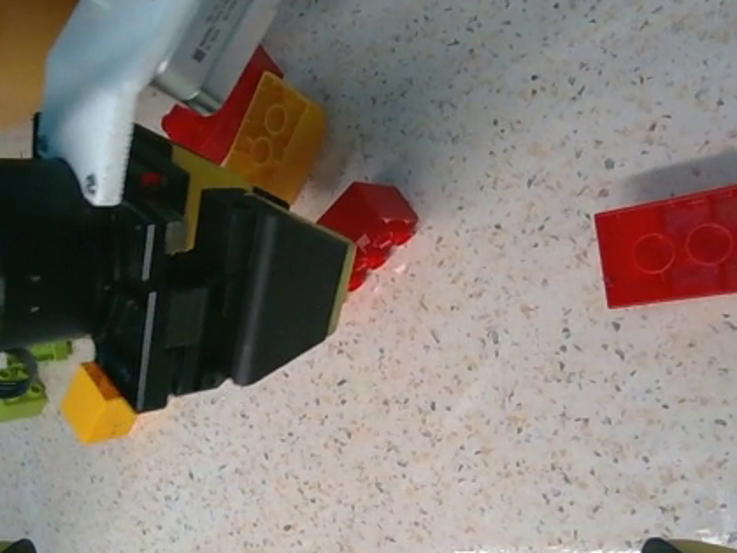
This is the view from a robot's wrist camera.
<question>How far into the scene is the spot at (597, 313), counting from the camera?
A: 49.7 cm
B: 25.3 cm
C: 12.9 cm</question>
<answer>B: 25.3 cm</answer>
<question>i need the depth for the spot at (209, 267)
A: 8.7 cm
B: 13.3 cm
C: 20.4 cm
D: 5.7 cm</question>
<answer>C: 20.4 cm</answer>
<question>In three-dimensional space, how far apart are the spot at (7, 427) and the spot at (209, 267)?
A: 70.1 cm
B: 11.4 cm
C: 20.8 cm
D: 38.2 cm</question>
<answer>D: 38.2 cm</answer>
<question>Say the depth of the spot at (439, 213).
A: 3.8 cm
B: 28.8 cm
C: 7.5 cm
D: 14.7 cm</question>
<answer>B: 28.8 cm</answer>
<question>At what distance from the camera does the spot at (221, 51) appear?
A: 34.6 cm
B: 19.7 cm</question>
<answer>B: 19.7 cm</answer>
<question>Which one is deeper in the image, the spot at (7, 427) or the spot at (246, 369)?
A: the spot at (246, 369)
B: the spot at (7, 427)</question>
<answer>B: the spot at (7, 427)</answer>
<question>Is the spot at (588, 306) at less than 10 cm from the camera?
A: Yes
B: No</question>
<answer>B: No</answer>
